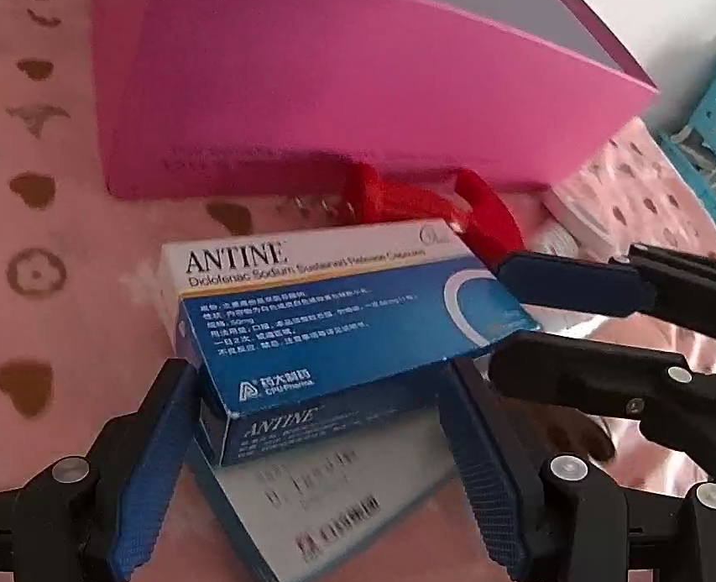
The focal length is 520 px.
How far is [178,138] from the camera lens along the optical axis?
162 millimetres

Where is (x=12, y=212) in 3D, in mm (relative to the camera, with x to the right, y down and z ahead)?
(-123, -25, 153)

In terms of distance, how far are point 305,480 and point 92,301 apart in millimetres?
89

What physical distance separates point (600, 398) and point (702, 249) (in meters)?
0.430

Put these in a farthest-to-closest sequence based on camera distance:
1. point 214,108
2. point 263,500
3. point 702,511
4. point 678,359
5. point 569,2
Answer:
1. point 569,2
2. point 214,108
3. point 263,500
4. point 678,359
5. point 702,511

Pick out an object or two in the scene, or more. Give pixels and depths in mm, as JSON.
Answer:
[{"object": "open pink box", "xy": [362, 82], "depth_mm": 171}]

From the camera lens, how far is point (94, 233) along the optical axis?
0.167 meters

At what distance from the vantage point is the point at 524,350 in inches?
4.87

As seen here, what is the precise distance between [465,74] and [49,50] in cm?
19.5

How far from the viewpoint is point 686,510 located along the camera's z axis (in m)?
0.070

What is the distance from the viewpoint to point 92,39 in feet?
0.682

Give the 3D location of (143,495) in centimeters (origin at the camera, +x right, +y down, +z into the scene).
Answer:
(-3.7, 3.7, 8.0)

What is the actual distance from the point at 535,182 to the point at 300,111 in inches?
7.39

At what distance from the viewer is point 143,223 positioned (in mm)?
179

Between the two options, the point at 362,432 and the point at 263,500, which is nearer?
the point at 263,500

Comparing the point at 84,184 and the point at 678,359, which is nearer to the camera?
the point at 678,359

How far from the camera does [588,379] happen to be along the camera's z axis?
0.377 ft

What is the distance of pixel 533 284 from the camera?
0.173m
